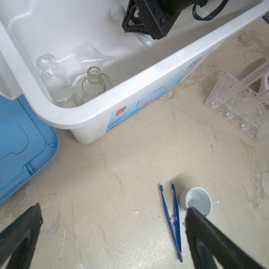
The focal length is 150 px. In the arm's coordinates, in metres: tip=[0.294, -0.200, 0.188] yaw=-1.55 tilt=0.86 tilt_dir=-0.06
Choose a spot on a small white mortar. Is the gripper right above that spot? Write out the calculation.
Small white mortar: pixel (198, 201)
Going straight down, the gripper lands at: (102, 204)
Error right in the picture ≈ 0.163 m
Error up in the picture ≈ 0.003 m
Picture right, in the arm's axes = (cos(yaw), sin(yaw)) = (cos(-1.55), sin(-1.55)) = (0.021, -1.000)
Picture up, in the arm's axes = (-sin(yaw), cos(yaw)) = (1.000, 0.021)
Move = error right × picture right + error up × picture up = 0.163 × (0.021, -1.000) + 0.003 × (1.000, 0.021) = (0.006, -0.163) m
Goal = tip + move = (0.294, -0.200) + (0.006, -0.163) = (0.300, -0.363) m
Distance to move = √(0.006² + (-0.163)²) = 0.163 m
Lined up (within 0.02 m)? 0.163 ≥ 0.02, so no
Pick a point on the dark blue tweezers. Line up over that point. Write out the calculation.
Dark blue tweezers: pixel (177, 220)
Going straight down, the gripper lands at: (102, 204)
Error right in the picture ≈ 0.129 m
Error up in the picture ≈ -0.024 m
Picture right, in the arm's axes = (cos(yaw), sin(yaw)) = (cos(-1.55), sin(-1.55)) = (0.021, -1.000)
Picture up, in the arm's axes = (-sin(yaw), cos(yaw)) = (1.000, 0.021)
Move = error right × picture right + error up × picture up = 0.129 × (0.021, -1.000) + (-0.024) × (1.000, 0.021) = (-0.021, -0.130) m
Goal = tip + move = (0.294, -0.200) + (-0.021, -0.130) = (0.273, -0.330) m
Distance to move = √((-0.021)² + (-0.130)²) = 0.132 m
Lined up before the move (within 0.02 m)? 0.132 ≥ 0.02, so no
